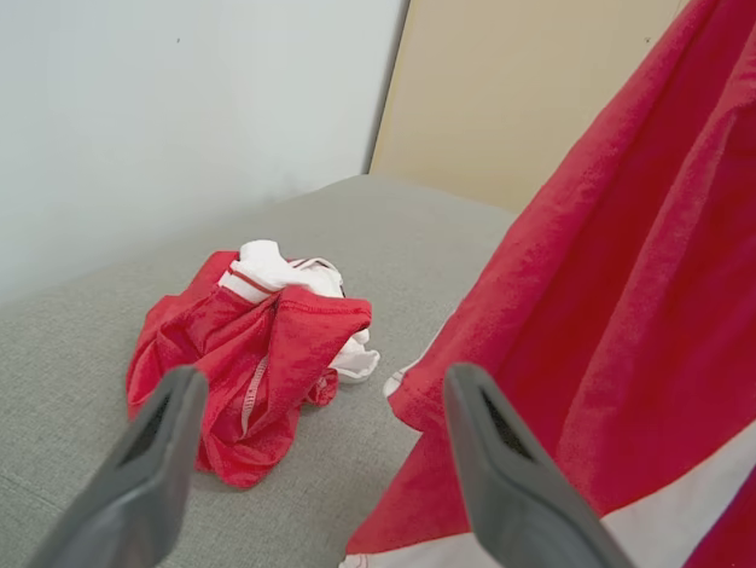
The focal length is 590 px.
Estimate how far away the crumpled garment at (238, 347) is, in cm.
41.7
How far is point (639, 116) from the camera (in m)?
0.23
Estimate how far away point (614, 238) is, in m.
0.25
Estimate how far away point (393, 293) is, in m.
0.64
